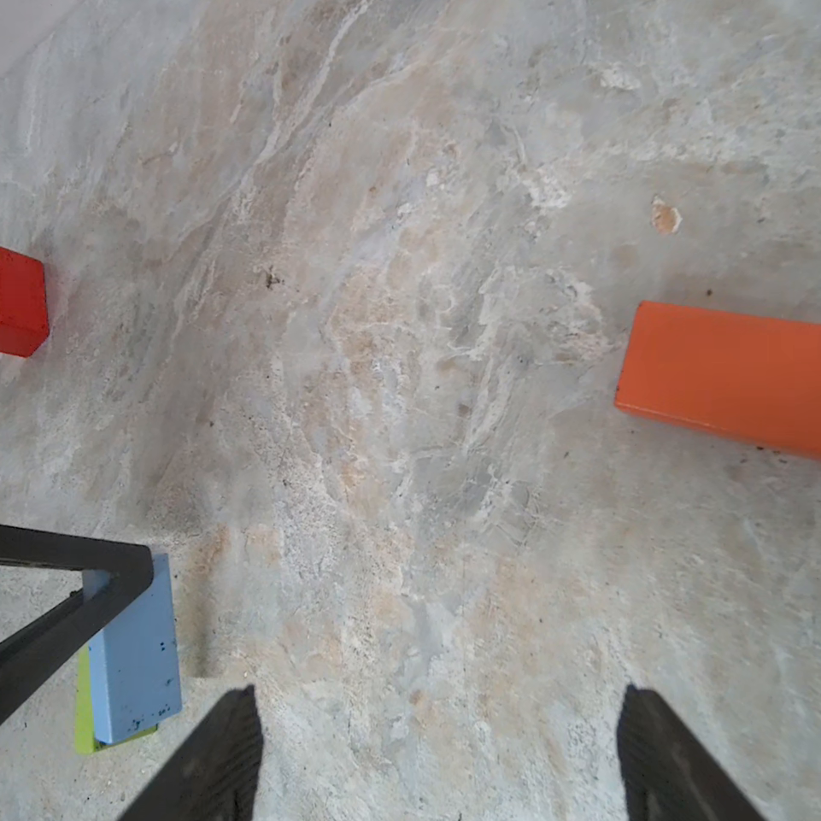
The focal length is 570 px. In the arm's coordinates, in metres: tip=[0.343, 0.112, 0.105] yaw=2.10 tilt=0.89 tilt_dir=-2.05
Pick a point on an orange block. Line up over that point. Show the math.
Orange block: at (782, 385)
Spot straight below the gripper: (599, 648)
Error right in the image ≈ 0.056 m
Error up in the image ≈ 0.062 m
Image right, in the arm's axes = (cos(yaw), sin(yaw)) = (cos(2.10), sin(2.10)) = (-0.505, 0.863)
Image up, in the arm's axes = (-sin(yaw), cos(yaw)) = (-0.863, -0.505)
Move = error right × image right + error up × image up = 0.056 × (-0.505, 0.863) + 0.062 × (-0.863, -0.505) = (-0.082, 0.017) m
Target = tip + move = (0.343, 0.112) + (-0.082, 0.017) = (0.261, 0.129) m
Distance to move = √((-0.082)² + 0.017²) = 0.084 m
Lined up to begin with (within 0.02 m)? 0.084 ≥ 0.02, so no
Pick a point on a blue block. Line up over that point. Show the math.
Blue block: at (133, 663)
Spot straight below the gripper: (599, 648)
Error right in the image ≈ -0.174 m
Error up in the image ≈ -0.012 m
Image right, in the arm's axes = (cos(yaw), sin(yaw)) = (cos(2.10), sin(2.10)) = (-0.505, 0.863)
Image up, in the arm's axes = (-sin(yaw), cos(yaw)) = (-0.863, -0.505)
Move = error right × image right + error up × image up = -0.174 × (-0.505, 0.863) + (-0.012) × (-0.863, -0.505) = (0.098, -0.144) m
Target = tip + move = (0.343, 0.112) + (0.098, -0.144) = (0.441, -0.032) m
Distance to move = √(0.098² + (-0.144)²) = 0.174 m
Lined up to begin with (within 0.02 m)? 0.174 ≥ 0.02, so no
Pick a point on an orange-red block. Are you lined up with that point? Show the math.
Orange-red block: at (14, 325)
Spot straight below the gripper: (599, 648)
Error right in the image ≈ -0.353 m
Error up in the image ≈ 0.159 m
Image right, in the arm's axes = (cos(yaw), sin(yaw)) = (cos(2.10), sin(2.10)) = (-0.505, 0.863)
Image up, in the arm's axes = (-sin(yaw), cos(yaw)) = (-0.863, -0.505)
Move = error right × image right + error up × image up = -0.353 × (-0.505, 0.863) + 0.159 × (-0.863, -0.505) = (0.041, -0.385) m
Target = tip + move = (0.343, 0.112) + (0.041, -0.385) = (0.384, -0.273) m
Distance to move = √(0.041² + (-0.385)²) = 0.387 m
Lined up (within 0.02 m)? 0.387 ≥ 0.02, so no
